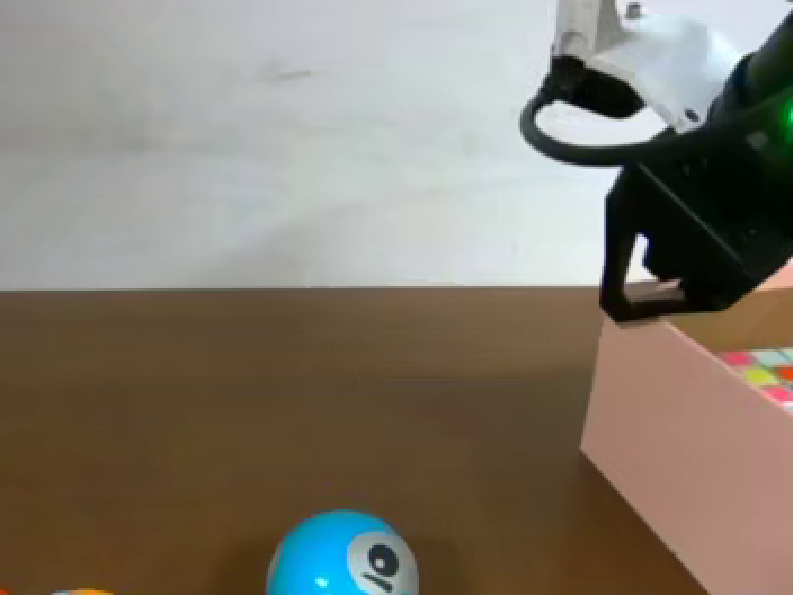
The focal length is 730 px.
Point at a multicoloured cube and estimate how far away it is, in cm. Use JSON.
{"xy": [791, 373], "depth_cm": 38.0}
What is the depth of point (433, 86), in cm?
54.3
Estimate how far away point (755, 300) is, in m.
0.39
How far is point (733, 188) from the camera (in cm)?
26.0
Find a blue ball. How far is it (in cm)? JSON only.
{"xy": [345, 566], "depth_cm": 26.1}
